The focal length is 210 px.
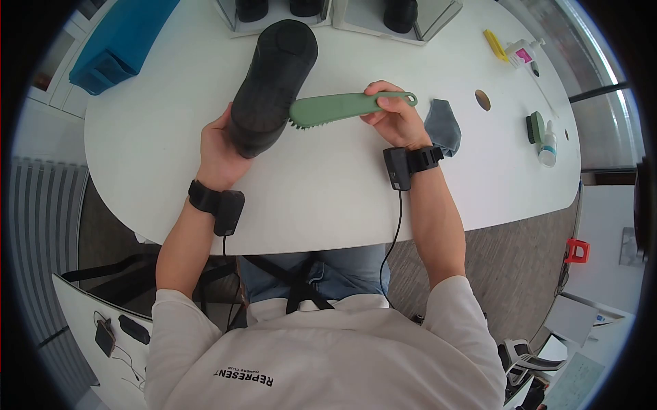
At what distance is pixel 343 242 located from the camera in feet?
1.18

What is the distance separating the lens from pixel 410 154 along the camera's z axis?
311mm

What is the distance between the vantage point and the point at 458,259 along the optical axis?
0.992ft

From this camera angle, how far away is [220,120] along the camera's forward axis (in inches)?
10.01

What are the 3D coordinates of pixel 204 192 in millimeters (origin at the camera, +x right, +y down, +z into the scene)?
(-177, -24, 260)

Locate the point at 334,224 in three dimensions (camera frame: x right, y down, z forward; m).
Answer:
(0.009, 0.025, 0.362)

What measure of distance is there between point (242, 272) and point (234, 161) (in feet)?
1.11

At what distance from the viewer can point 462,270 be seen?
30.4cm

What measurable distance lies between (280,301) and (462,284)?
0.34 metres

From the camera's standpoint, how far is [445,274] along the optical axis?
30.8 centimetres

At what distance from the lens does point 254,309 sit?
1.343 feet

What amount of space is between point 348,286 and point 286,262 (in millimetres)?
161

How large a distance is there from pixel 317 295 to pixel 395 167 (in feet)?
0.93

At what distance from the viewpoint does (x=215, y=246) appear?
324mm

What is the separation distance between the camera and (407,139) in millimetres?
296

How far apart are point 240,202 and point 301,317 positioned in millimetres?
247

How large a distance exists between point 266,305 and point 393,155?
1.262 feet

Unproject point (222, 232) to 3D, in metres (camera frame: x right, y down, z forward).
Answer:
(-0.156, 0.033, 0.278)
